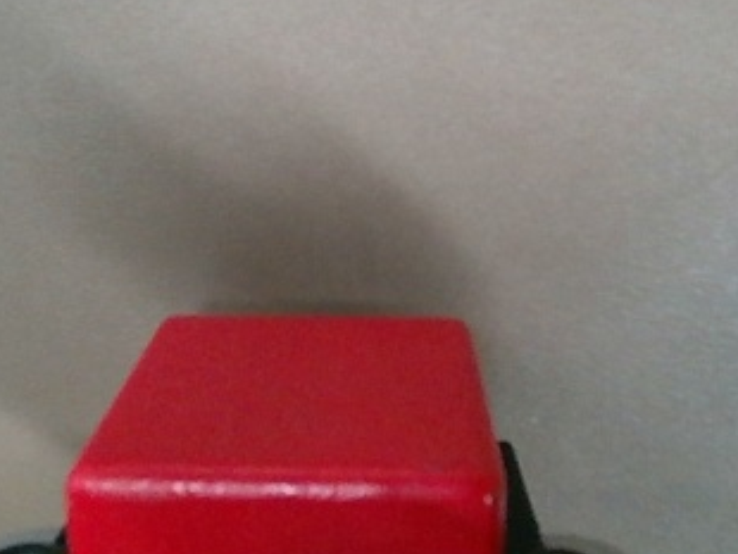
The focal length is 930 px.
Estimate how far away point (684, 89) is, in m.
0.156
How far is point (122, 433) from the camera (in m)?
0.112
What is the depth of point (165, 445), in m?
0.109
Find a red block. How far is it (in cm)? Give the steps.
Pixel: (289, 479)
Opposite edges: (70, 527), (501, 527)
Span in the image = 501 − 70 = 431 px
True span ≈ 4.9 cm
Distance from the camera = focal length × true span ÷ span in the image = 930 × 4.9 ÷ 431 = 10.6 cm
